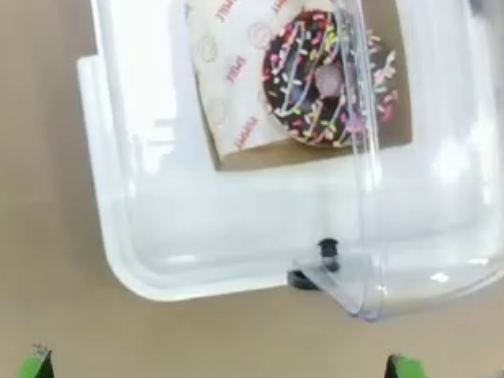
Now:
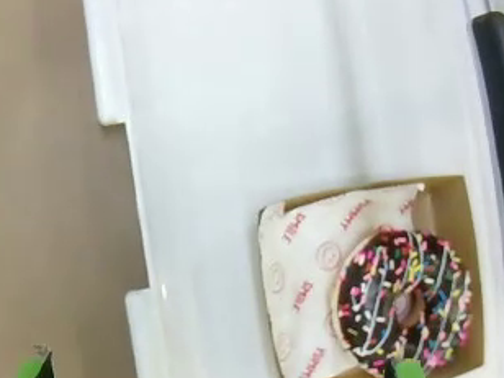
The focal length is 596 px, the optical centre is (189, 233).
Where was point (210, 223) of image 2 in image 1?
[154, 5]
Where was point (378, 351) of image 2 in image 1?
[296, 111]
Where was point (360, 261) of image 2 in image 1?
[281, 33]
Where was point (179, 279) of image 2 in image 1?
[126, 51]
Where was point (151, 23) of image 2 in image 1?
out of view
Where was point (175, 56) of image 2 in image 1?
out of view
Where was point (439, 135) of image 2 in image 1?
out of view
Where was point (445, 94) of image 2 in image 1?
out of view
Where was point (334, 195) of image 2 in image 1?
out of view
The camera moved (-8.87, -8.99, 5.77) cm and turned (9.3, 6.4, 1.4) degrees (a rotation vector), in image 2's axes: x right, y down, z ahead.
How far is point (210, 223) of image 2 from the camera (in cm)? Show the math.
Same point in image 1: (154, 5)
Lens distortion: too large to triangulate
Estimated depth: about 36.9 cm
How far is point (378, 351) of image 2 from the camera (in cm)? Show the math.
Same point in image 1: (296, 111)
Lens distortion: too large to triangulate
Estimated depth: about 34.4 cm
